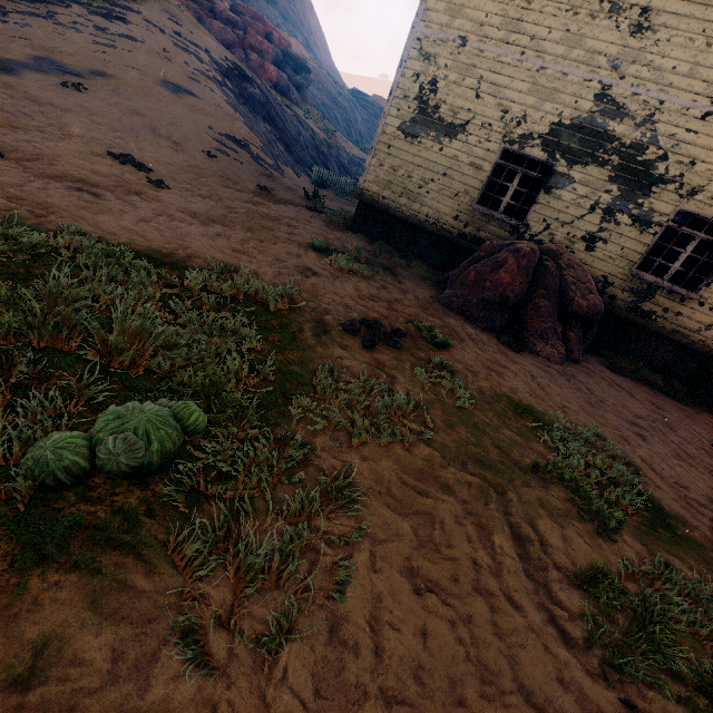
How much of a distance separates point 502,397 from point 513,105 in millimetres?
8009

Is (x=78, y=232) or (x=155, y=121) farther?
(x=155, y=121)

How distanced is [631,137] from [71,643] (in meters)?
11.0

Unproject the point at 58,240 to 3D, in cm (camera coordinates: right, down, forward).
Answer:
(-278, -109, 333)

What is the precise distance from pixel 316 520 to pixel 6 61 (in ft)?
48.0

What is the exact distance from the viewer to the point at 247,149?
536 inches

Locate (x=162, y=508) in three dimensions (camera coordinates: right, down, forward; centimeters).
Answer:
(-87, 68, 160)

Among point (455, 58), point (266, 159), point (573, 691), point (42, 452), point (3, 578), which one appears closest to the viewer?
point (3, 578)

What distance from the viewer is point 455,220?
964 centimetres

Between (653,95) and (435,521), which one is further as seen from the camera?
(653,95)

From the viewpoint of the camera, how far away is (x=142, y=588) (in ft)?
4.35

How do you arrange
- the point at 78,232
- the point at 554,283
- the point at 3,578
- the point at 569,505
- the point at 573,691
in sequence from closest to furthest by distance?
1. the point at 3,578
2. the point at 573,691
3. the point at 569,505
4. the point at 78,232
5. the point at 554,283

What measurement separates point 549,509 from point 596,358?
664 centimetres

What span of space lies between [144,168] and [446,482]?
8.46m

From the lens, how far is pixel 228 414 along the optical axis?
221 centimetres

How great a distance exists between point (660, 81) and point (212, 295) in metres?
9.88

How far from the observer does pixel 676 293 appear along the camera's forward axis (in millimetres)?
8023

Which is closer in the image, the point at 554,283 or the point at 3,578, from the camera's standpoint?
the point at 3,578

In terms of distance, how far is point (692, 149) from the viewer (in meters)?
7.33

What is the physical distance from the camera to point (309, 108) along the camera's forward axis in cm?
3375

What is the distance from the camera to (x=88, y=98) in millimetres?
9688

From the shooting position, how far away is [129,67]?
1284 cm

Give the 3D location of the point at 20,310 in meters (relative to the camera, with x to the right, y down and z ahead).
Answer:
(-2.12, -0.29, 2.25)
